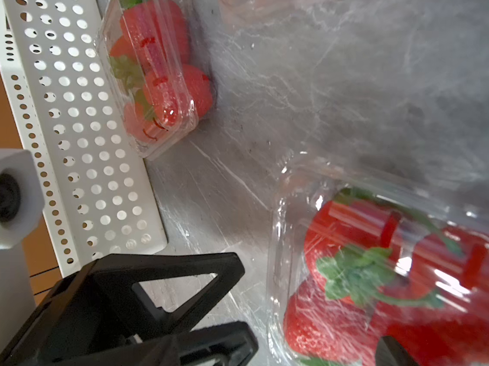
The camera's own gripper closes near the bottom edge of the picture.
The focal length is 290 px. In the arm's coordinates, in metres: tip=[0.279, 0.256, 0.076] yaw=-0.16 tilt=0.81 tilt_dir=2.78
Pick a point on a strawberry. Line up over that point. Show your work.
Strawberry: pixel (325, 325)
Going straight down, the gripper lands at: (338, 303)
Offset right in the picture ≈ -0.004 m
Offset up in the picture ≈ -0.013 m
Picture right, in the arm's axes = (cos(yaw), sin(yaw)) = (cos(-0.16), sin(-0.16)) = (0.987, -0.159)
Picture up, in the arm's axes = (-sin(yaw), cos(yaw)) = (0.159, 0.987)
Move = offset right × picture right + offset up × picture up = -0.004 × (0.987, -0.159) + (-0.013) × (0.159, 0.987) = (-0.006, -0.012) m
Target = tip + move = (0.279, 0.256) + (-0.006, -0.012) = (0.273, 0.244) m
Length of the move = √((-0.006)² + (-0.012)²) = 0.013 m
Lined up before the move (within 0.02 m)? 0.013 < 0.02, so yes
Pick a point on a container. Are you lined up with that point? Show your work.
Container: pixel (391, 262)
Going straight down, the gripper lands at: (338, 303)
Offset right in the picture ≈ 0.017 m
Offset up in the picture ≈ 0.024 m
Picture right, in the arm's axes = (cos(yaw), sin(yaw)) = (cos(-0.16), sin(-0.16)) = (0.987, -0.159)
Picture up, in the arm's axes = (-sin(yaw), cos(yaw)) = (0.159, 0.987)
Move = offset right × picture right + offset up × picture up = 0.017 × (0.987, -0.159) + 0.024 × (0.159, 0.987) = (0.021, 0.021) m
Target = tip + move = (0.279, 0.256) + (0.021, 0.021) = (0.300, 0.277) m
Length of the move = √(0.021² + 0.021²) = 0.030 m
Lined up (within 0.02 m)? 0.030 ≥ 0.02, so no
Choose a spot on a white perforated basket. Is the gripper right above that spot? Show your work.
White perforated basket: pixel (100, 206)
Going straight down, the gripper lands at: (338, 303)
Offset right in the picture ≈ -0.256 m
Offset up in the picture ≈ -0.029 m (as if seen from straight overhead; perspective puts the point's pixel above the landing spot)
Picture right, in the arm's axes = (cos(yaw), sin(yaw)) = (cos(-0.16), sin(-0.16)) = (0.987, -0.159)
Picture up, in the arm's axes = (-sin(yaw), cos(yaw)) = (0.159, 0.987)
Move = offset right × picture right + offset up × picture up = -0.256 × (0.987, -0.159) + (-0.029) × (0.159, 0.987) = (-0.257, 0.012) m
Target = tip + move = (0.279, 0.256) + (-0.257, 0.012) = (0.022, 0.268) m
Length of the move = √((-0.257)² + 0.012²) = 0.257 m
Lined up (within 0.02 m)? 0.257 ≥ 0.02, so no
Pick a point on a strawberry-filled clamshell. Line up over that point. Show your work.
Strawberry-filled clamshell: pixel (155, 66)
Going straight down, the gripper lands at: (338, 303)
Offset right in the picture ≈ -0.132 m
Offset up in the picture ≈ 0.087 m
Picture right, in the arm's axes = (cos(yaw), sin(yaw)) = (cos(-0.16), sin(-0.16)) = (0.987, -0.159)
Picture up, in the arm's axes = (-sin(yaw), cos(yaw)) = (0.159, 0.987)
Move = offset right × picture right + offset up × picture up = -0.132 × (0.987, -0.159) + 0.087 × (0.159, 0.987) = (-0.116, 0.107) m
Target = tip + move = (0.279, 0.256) + (-0.116, 0.107) = (0.163, 0.363) m
Length of the move = √((-0.116)² + 0.107²) = 0.158 m
Lined up before the move (within 0.02 m)? 0.158 ≥ 0.02, so no
